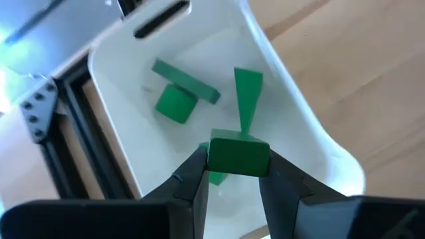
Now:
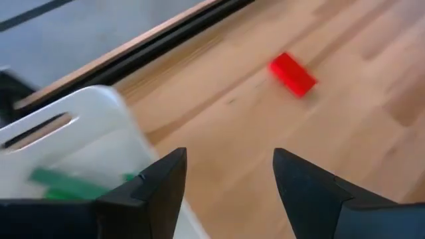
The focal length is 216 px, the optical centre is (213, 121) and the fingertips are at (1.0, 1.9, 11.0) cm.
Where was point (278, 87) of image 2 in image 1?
out of view
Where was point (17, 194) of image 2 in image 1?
[143, 85]
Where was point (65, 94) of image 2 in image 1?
out of view
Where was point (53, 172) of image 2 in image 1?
[172, 66]
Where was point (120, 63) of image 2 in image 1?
out of view
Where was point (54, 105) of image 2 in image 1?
out of view
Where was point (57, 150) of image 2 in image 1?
[175, 45]
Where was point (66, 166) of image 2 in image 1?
[182, 64]
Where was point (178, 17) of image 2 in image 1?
out of view
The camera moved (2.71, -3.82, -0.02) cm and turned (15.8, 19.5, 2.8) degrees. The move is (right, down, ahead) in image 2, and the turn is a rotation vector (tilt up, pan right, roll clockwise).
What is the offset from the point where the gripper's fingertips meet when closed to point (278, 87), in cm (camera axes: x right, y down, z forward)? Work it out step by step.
In image 1: out of view, so can't triangulate
Depth ≈ 28.1 cm
Right of the camera = (x − centre x) × depth ÷ focal length = (278 − 213) × 28.1 ÷ 216 = 8.5 cm
Down from the camera = (y − centre y) × depth ÷ focal length = (87 − 121) × 28.1 ÷ 216 = -4.4 cm
From the fingertips = (right, down, depth) − fingertips = (8.5, -4.4, 28.1) − (1.0, 1.9, 11.0) = (7.5, -6.3, 17.1) cm
Between the fingers? no
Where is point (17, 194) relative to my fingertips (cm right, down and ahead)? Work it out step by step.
In image 1: (143, 85)
Lens distortion: small
With the camera's turn undone = (143, 85) rotated by (-15.8, -19.5, -2.8) degrees = (47, 151)
Parallax in y = 151 − 194 = -43 px
Pixels from centre = 151 − 121 = 30 px
Depth = (focal length × move down − pixels from centre × move ahead) ÷ parallax = (216 × (-3.82) − 30 × (-0.02)) ÷ (-43) = (-825.12 − (-0.6)) ÷ (-43) = -824.52 ÷ (-43) = 19.2 cm
Right of the camera ≈ -17.7 cm
Down from the camera ≈ 6.6 cm
From the fingertips = (right, down, depth) − fingertips = (-17.7, 6.6, 19.2) − (1.0, 1.9, 11.0) = (-18.7, 4.7, 8.2) cm
Between the fingers? no
